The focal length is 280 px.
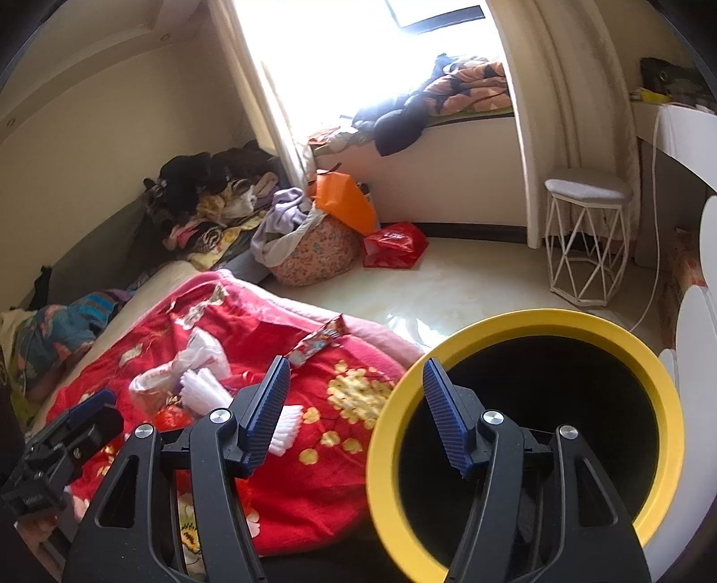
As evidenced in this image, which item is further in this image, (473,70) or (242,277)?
(242,277)

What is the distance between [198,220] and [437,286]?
1531 mm

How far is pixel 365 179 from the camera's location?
1.638 meters

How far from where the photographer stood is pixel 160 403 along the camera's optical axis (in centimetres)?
29.0

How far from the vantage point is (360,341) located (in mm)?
346

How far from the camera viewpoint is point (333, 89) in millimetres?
1605

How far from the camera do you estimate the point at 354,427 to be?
247mm

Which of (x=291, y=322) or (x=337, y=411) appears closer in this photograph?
(x=337, y=411)

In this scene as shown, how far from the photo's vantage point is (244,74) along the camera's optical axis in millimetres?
1378

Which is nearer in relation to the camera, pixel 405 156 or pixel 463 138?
pixel 463 138

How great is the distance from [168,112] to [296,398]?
9.693 ft

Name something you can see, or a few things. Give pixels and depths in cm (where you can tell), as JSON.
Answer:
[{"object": "white wire stool", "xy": [587, 238]}, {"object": "floral basket", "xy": [314, 256], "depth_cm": 152.2}, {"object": "snack wrapper", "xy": [316, 343], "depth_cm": 33.0}, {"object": "red bag", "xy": [395, 245], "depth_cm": 146.6}, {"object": "white plastic bag", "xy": [179, 368]}, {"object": "yellow-rimmed black bin", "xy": [663, 377]}]

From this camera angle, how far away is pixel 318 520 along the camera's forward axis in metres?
0.179

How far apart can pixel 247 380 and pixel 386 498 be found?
0.713ft

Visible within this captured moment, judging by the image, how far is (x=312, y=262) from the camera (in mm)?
1540

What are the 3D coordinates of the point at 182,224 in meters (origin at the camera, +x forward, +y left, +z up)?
(1.504, 1.146, 0.457)

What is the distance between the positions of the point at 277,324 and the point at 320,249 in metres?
1.178

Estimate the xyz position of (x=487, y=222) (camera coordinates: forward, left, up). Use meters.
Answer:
(1.324, -0.700, 0.388)
